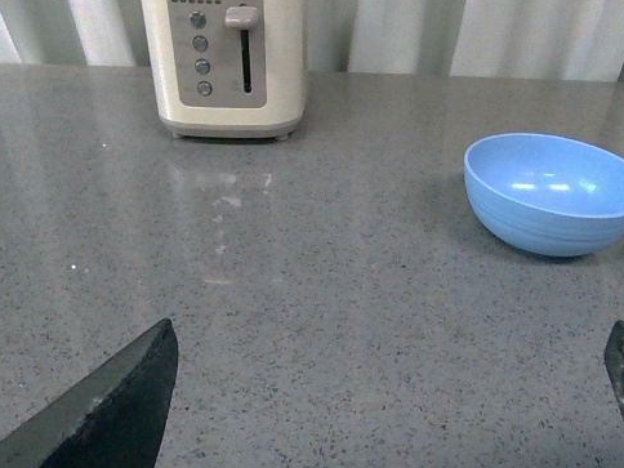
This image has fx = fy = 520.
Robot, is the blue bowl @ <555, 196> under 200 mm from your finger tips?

No.

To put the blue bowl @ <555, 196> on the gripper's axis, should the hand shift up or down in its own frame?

Down.

